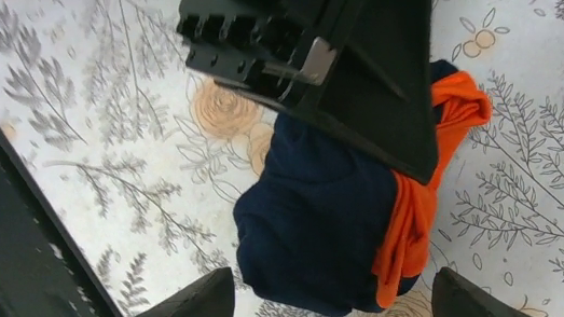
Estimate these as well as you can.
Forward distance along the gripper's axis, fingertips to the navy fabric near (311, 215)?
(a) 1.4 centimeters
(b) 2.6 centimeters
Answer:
(b) 2.6 centimeters
